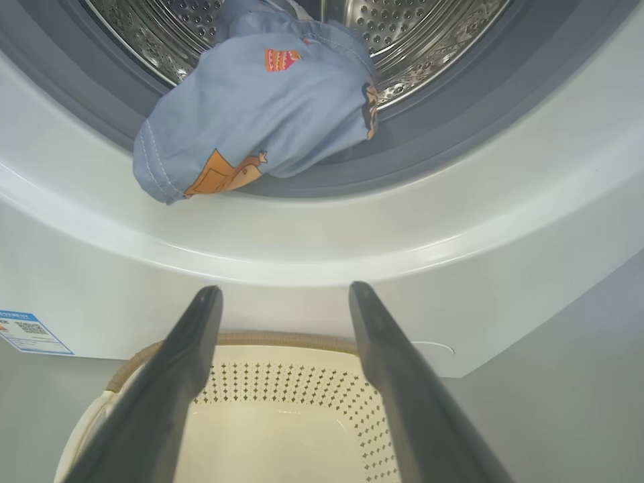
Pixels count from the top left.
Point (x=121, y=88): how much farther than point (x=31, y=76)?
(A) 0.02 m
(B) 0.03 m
B
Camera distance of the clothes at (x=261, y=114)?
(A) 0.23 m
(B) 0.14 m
B
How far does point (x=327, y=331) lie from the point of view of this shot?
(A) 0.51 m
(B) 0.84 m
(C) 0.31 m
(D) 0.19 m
C
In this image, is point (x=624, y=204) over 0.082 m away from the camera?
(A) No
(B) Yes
B
